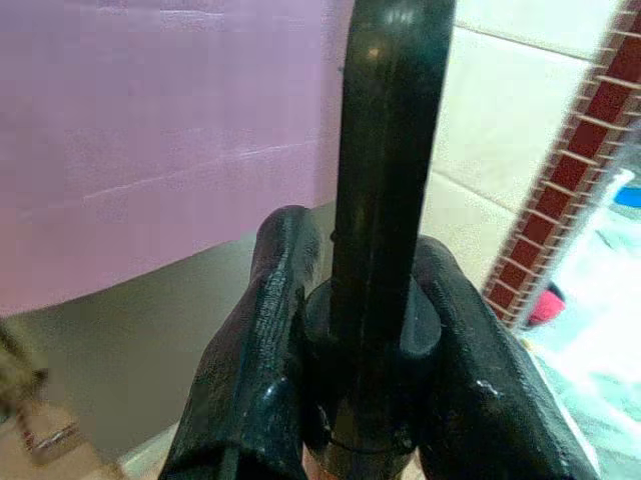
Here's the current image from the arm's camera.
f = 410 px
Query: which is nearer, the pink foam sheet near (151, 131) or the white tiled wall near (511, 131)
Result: the pink foam sheet
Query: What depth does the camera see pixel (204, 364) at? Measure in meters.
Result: 0.061 meters
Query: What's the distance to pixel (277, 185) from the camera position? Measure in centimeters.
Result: 56.9 centimeters
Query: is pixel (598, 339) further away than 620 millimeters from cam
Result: yes
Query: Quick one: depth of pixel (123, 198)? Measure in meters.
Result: 0.432 meters
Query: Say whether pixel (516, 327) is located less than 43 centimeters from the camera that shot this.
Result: no
